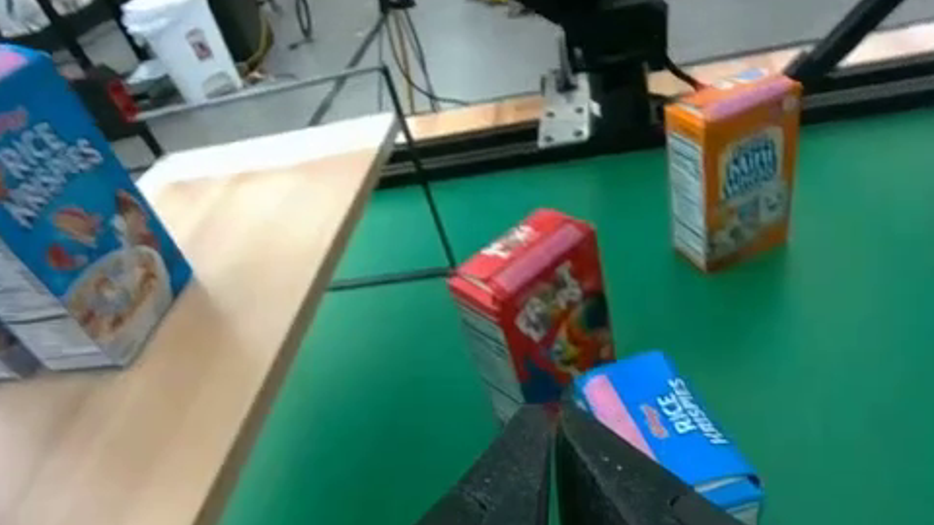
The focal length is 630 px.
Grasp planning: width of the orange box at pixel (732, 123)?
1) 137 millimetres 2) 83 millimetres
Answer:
2) 83 millimetres
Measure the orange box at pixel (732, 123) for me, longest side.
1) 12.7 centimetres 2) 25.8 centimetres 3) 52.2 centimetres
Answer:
1) 12.7 centimetres
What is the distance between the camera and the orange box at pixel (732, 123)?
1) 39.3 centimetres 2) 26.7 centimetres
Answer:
1) 39.3 centimetres
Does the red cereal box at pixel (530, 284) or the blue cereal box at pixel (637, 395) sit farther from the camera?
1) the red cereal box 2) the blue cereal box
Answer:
1) the red cereal box
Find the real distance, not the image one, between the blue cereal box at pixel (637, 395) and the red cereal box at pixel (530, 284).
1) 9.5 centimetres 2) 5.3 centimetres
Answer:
1) 9.5 centimetres
